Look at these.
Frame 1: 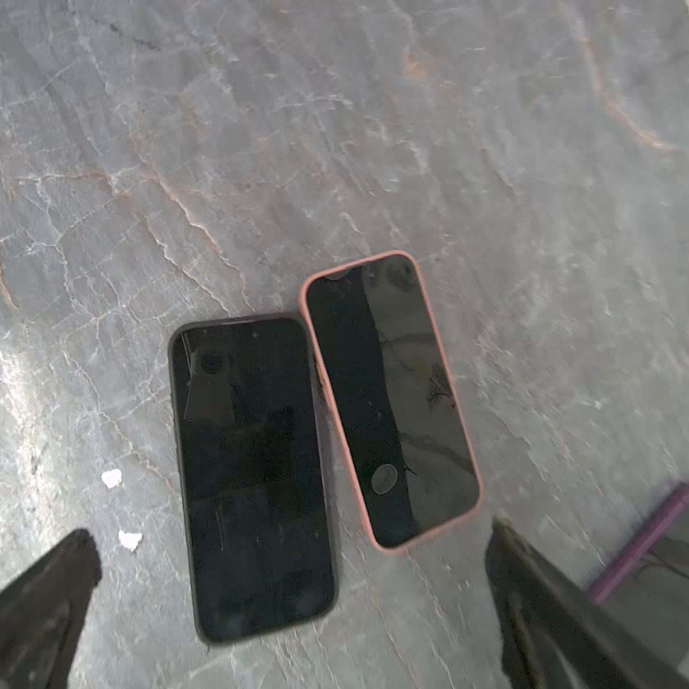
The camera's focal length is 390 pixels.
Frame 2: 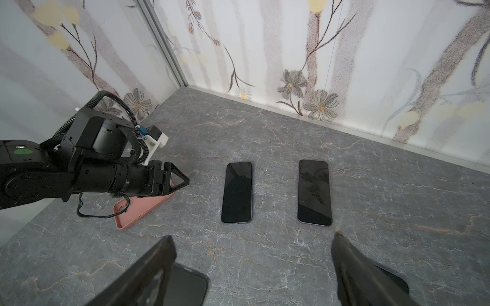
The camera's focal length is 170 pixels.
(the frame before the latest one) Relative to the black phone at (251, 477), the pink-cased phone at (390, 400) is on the right in the image.
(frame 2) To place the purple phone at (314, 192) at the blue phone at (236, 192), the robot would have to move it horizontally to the left in the image.
